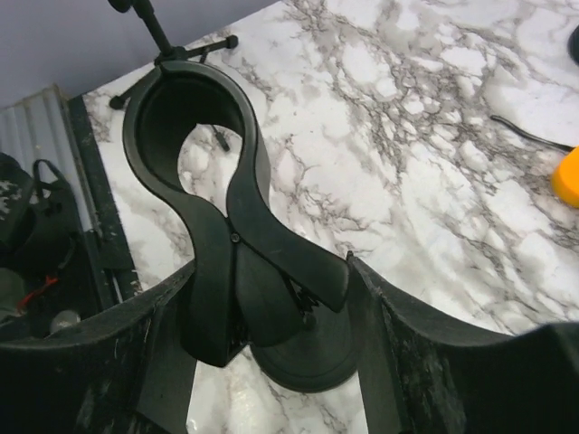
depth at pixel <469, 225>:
336 mm
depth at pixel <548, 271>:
307 mm
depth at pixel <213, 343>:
106 mm
